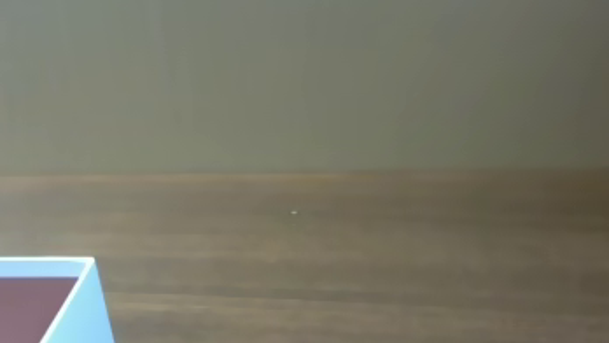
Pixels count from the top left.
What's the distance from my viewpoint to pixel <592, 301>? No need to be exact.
0.42 m

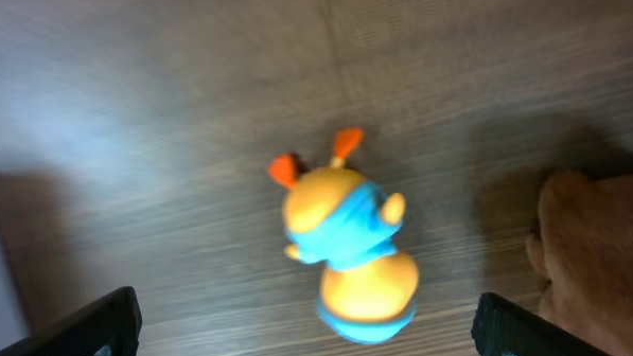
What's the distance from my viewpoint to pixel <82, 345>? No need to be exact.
0.07 m

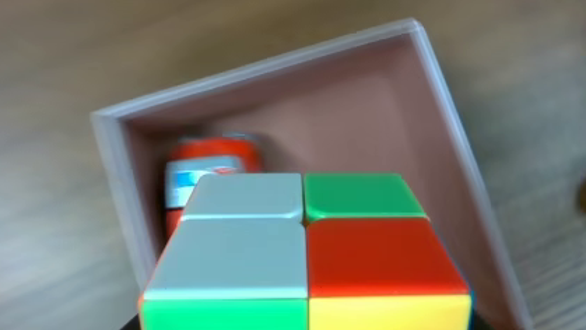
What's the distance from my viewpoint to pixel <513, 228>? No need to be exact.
0.34 m

